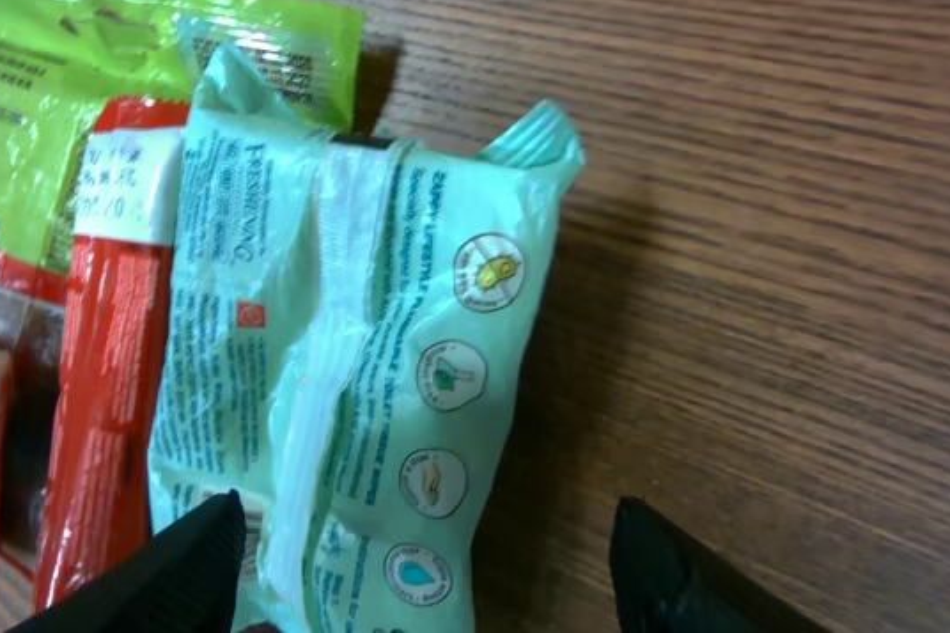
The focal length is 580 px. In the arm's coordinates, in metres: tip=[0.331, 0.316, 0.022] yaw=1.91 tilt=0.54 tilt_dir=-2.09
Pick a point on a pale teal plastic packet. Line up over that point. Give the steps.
Pale teal plastic packet: at (380, 314)
Where the gripper would land: (433, 515)
Error right in the picture ≈ -0.008 m
Error up in the picture ≈ 0.035 m
Picture right, in the arm's axes = (cos(yaw), sin(yaw)) = (cos(1.91), sin(1.91)) = (-0.333, 0.943)
Picture up, in the arm's axes = (-sin(yaw), cos(yaw)) = (-0.943, -0.333)
Move = error right × picture right + error up × picture up = -0.008 × (-0.333, 0.943) + 0.035 × (-0.943, -0.333) = (-0.030, -0.019) m
Goal = tip + move = (0.331, 0.316) + (-0.030, -0.019) = (0.301, 0.297) m
Length of the move = √((-0.030)² + (-0.019)²) = 0.036 m
Lined up before moving (within 0.02 m)? 0.036 ≥ 0.02, so no
